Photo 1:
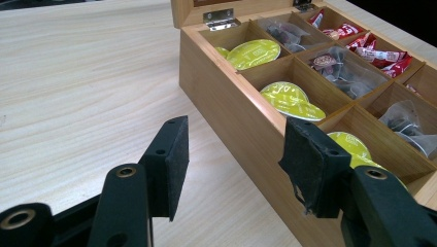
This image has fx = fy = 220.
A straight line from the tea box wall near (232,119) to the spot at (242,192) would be 66 millimetres long.
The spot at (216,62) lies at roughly 189 millimetres from the camera.
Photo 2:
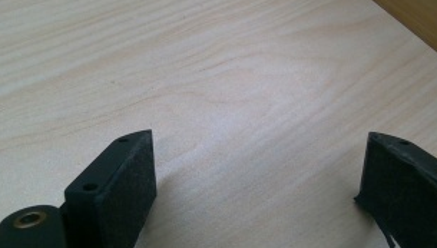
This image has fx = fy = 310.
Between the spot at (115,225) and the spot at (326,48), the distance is 113 millimetres.
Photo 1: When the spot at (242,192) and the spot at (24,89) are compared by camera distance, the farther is the spot at (24,89).
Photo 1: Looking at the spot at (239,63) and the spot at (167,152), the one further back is the spot at (239,63).
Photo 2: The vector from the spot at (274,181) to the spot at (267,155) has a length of 10 millimetres.
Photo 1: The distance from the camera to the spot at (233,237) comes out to 173 millimetres.
